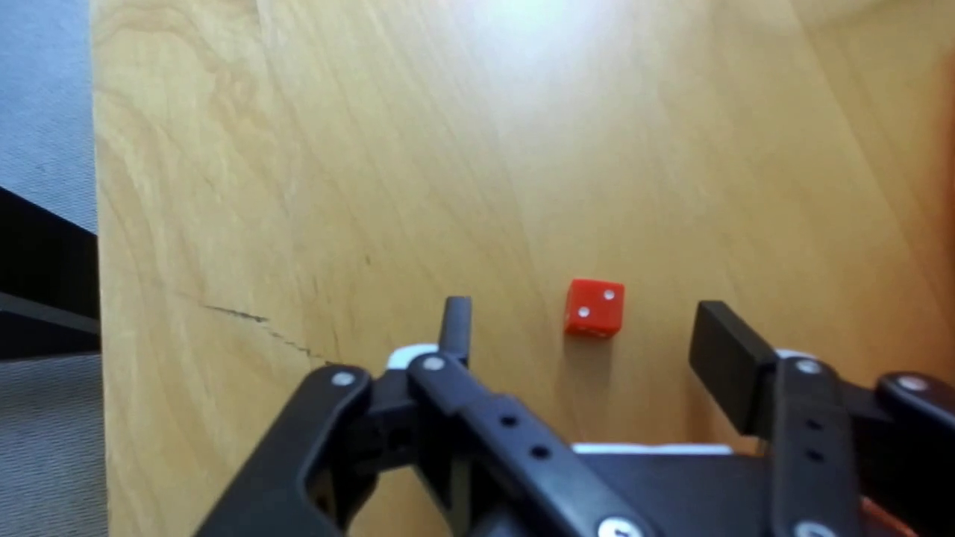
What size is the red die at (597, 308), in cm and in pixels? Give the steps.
Physical size ≈ 1.6 cm
Edges: (566, 305), (622, 311)
Apparent size = √((622 - 566)² + (311 - 305)²) = 56 px
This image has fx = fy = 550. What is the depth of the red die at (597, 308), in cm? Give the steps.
Depth = focal length · physical size / apparent size = 550 · 1.6 / 56 = 15.7 cm
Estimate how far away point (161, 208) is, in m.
0.19
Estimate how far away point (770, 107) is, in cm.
19.8
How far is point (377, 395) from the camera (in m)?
0.12
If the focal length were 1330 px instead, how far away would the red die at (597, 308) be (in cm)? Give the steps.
Depth = focal length · physical size / apparent size = 1330 · 1.6 / 56 = 38.0 cm
